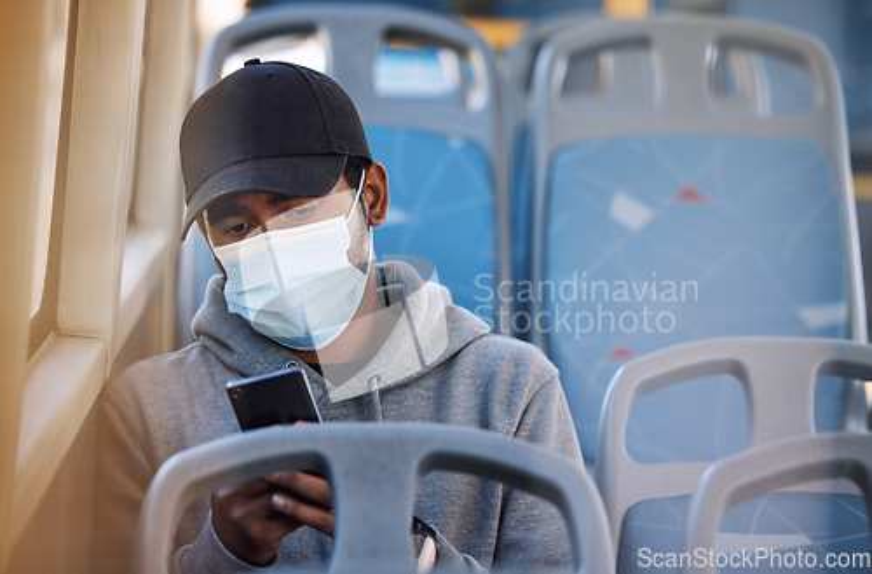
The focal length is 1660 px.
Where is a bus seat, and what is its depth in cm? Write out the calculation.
Pixel: (686, 199)
Edge pixels: (595, 461), (728, 21)
Span in the image = sqrt((728 - 595)**2 + (461 - 21)**2) = 460 px
Actual span ~ 65.7 cm
Depth = focal length * actual span / span in the image = 1660 * 65.7 / 460 = 237.1 cm
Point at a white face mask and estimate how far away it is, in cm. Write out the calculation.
Pixel: (297, 281)
Edge pixels: (225, 293), (370, 267)
Span in the image = sqrt((370 - 225)**2 + (293 - 267)**2) = 147 px
Actual span ~ 15.0 cm
Depth = focal length * actual span / span in the image = 1660 * 15.0 / 147 = 169.4 cm
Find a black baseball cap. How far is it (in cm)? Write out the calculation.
Pixel: (267, 135)
Edge pixels: (182, 163), (354, 109)
Span in the image = sqrt((354 - 182)**2 + (163 - 109)**2) = 180 px
Actual span ~ 18.8 cm
Depth = focal length * actual span / span in the image = 1660 * 18.8 / 180 = 173.4 cm
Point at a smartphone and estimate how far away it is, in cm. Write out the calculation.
Pixel: (272, 398)
Edge pixels: (231, 402), (313, 396)
Span in the image = sqrt((313 - 231)**2 + (402 - 396)**2) = 82 px
Actual span ~ 7.9 cm
Depth = focal length * actual span / span in the image = 1660 * 7.9 / 82 = 159.9 cm
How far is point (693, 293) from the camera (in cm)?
205.7
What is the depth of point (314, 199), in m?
1.702
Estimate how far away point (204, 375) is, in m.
1.815
